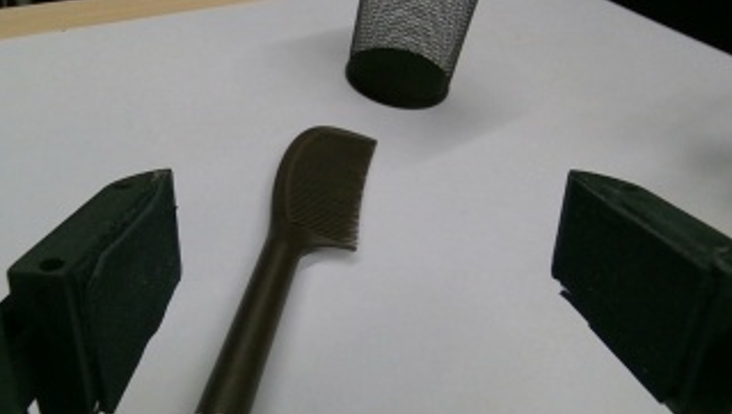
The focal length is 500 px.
A straight line from the point at (179,3) to the comb seen at (291,268) would be 36.4 cm long.
The point at (543,236) lies at a distance from the point at (316,346) of about 15.5 cm.
In this image, the depth of the comb seen at (291,268) is roughly 23.2 cm.
The point at (669,378) appears at a camera distance of 7.9 cm.
The point at (543,236) sits 29.8 cm from the camera.
